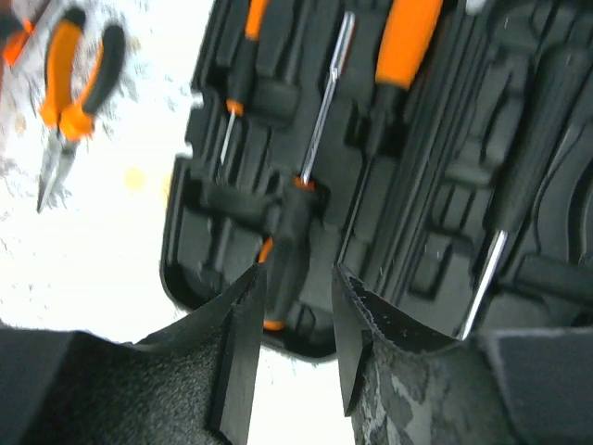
Does dragging the fat orange handle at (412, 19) leftward take it away from the middle of the image?
A. no
B. yes
A
In a horizontally flipped print of this photo, which half, right or left, should you tell a friend to check for the fat orange handle?
A. right
B. left
B
